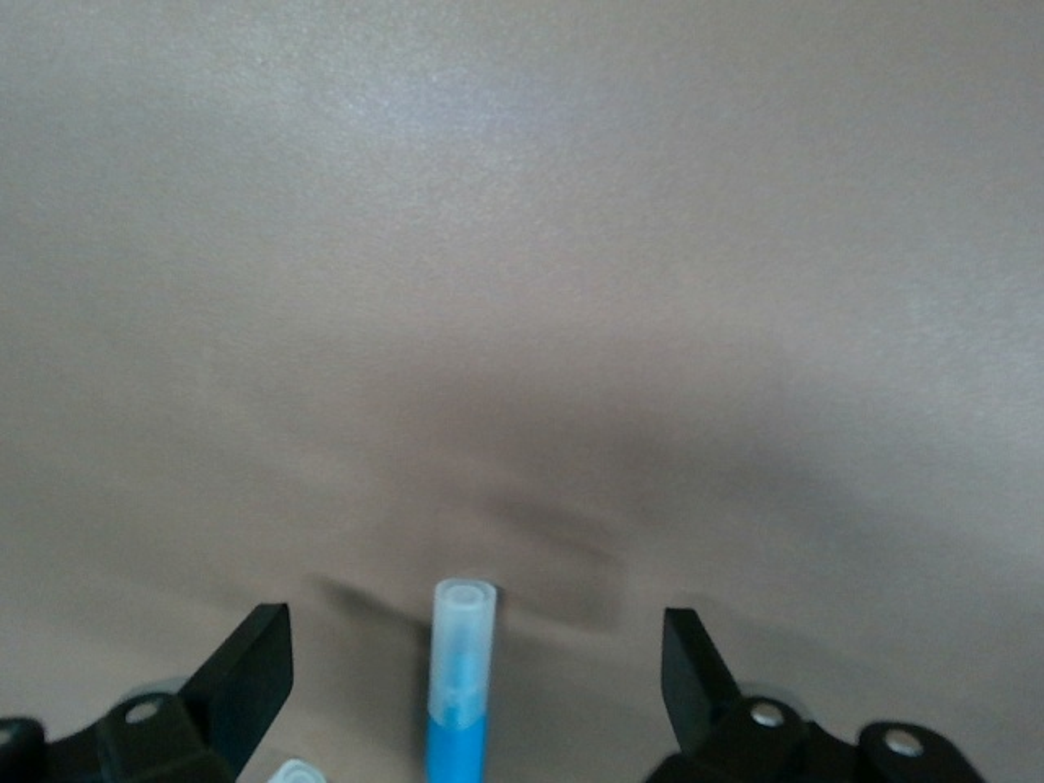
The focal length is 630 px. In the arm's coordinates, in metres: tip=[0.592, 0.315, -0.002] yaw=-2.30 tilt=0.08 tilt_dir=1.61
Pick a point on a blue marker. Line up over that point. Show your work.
Blue marker: at (465, 602)
Where the gripper would land: (484, 623)
Error right in the picture ≈ -0.005 m
Error up in the picture ≈ 0.005 m
Picture right, in the arm's axes = (cos(yaw), sin(yaw)) = (cos(-2.30), sin(-2.30)) = (-0.666, -0.746)
Picture up, in the arm's axes = (-sin(yaw), cos(yaw)) = (0.746, -0.666)
Move = error right · picture right + error up · picture up = -0.005 · (-0.666, -0.746) + 0.005 · (0.746, -0.666) = (0.007, 0.000) m
Goal = tip + move = (0.592, 0.315) + (0.007, 0.000) = (0.599, 0.315) m
Distance to move = √(0.007² + 0.000²) = 0.007 m
Lined up before moving (within 0.02 m)? 0.007 < 0.02, so yes
